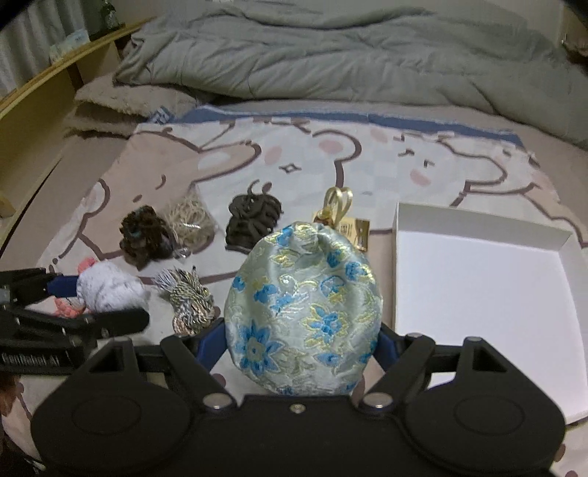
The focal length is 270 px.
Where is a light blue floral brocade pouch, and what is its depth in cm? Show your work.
Position in the image: (305, 293)
Endpoints: (225, 303), (381, 314)
Span in the image = √((381 - 225)² + (314 - 303)²) = 156 px
Physical span ≈ 7.5 cm
Distance from the camera = focal length · physical span / span in the image = 270 · 7.5 / 156 = 13.0 cm
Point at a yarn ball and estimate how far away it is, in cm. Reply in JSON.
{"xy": [110, 290], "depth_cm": 14.7}
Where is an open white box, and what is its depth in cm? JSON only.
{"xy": [477, 286], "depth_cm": 29.0}
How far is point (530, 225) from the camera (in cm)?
28.9
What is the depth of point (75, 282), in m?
0.169
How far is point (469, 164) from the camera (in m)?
0.430
